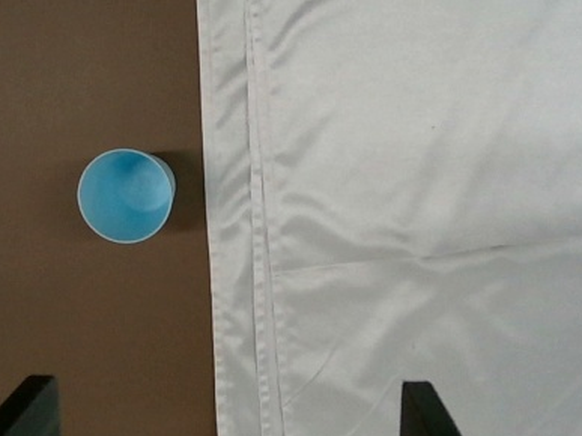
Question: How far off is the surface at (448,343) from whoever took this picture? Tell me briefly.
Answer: Somewhere near 58.3 centimeters.

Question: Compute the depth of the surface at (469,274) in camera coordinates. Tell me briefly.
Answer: The depth is 57.2 centimeters.

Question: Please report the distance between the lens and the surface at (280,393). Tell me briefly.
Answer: Roughly 58.4 centimeters.

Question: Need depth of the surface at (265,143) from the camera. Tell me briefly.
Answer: 54.1 centimeters from the camera.

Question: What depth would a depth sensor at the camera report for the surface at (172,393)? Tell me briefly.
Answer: Close to 58.1 centimeters.

